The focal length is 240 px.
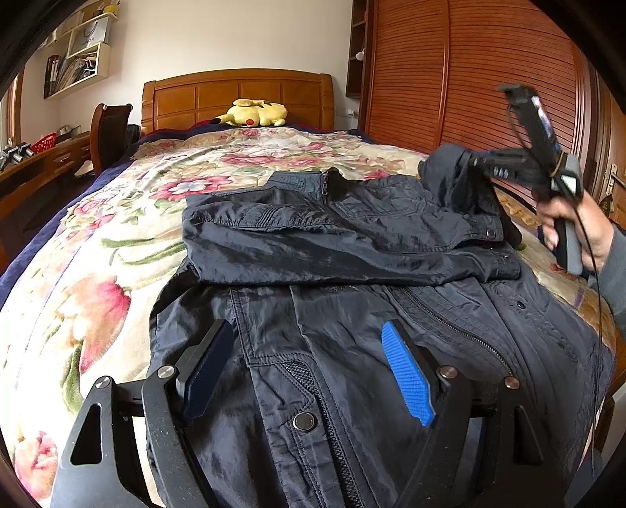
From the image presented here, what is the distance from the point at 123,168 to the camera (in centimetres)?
76.1

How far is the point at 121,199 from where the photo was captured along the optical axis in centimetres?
46.9

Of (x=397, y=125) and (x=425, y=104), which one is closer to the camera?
(x=425, y=104)

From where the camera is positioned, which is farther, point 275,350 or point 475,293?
point 475,293

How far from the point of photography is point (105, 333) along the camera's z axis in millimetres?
173

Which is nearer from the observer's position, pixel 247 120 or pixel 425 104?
pixel 425 104

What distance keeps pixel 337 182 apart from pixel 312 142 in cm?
82.5

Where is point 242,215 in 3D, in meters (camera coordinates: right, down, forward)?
(-0.088, -0.065, 0.316)

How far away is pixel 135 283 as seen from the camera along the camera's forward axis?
0.24 meters

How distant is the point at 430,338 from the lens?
0.591 feet

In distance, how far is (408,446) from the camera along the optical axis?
0.11 m

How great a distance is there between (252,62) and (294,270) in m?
1.87

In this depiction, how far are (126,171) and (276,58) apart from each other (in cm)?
141.0

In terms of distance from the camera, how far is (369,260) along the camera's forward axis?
276mm

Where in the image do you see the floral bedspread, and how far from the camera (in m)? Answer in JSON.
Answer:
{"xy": [117, 219], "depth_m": 0.375}

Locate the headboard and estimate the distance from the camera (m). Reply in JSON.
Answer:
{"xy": [239, 94], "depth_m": 1.348}

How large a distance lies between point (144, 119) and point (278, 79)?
3.304 feet

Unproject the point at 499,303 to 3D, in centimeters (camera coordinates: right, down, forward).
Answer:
(22.6, 4.7, 21.7)

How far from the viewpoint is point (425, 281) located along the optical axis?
0.25 meters
